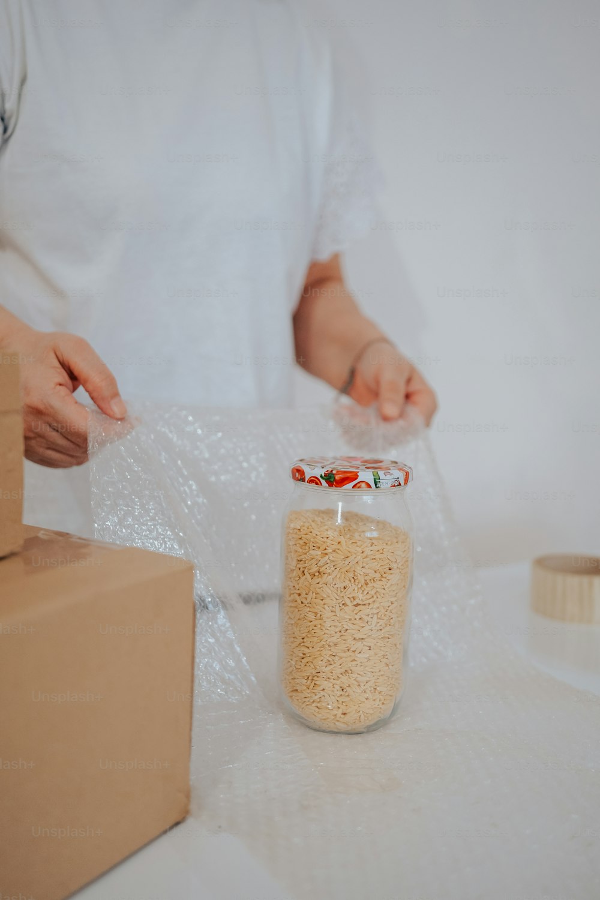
need width of the glass jar at pixel (346,591) The glass jar at pixel (346,591) is roughly 7.8cm across.
The glass jar at pixel (346,591) length? A ruler laid along the glass jar at pixel (346,591) would read about 16.7cm.
Which is the more distant of the thin bracelet at pixel (358,359) and the glass jar at pixel (346,591)? Between the thin bracelet at pixel (358,359) and the glass jar at pixel (346,591), the object deeper in the scene is the thin bracelet.
How long do you think the jar lid at pixel (351,471) is? The physical length of the jar lid at pixel (351,471) comes to roughly 7.3cm.
Estimate the true distance between the glass jar at pixel (346,591) and the thin bracelet at pixel (358,359). The actual distance between the glass jar at pixel (346,591) and the thin bracelet at pixel (358,359) is close to 34.0cm.
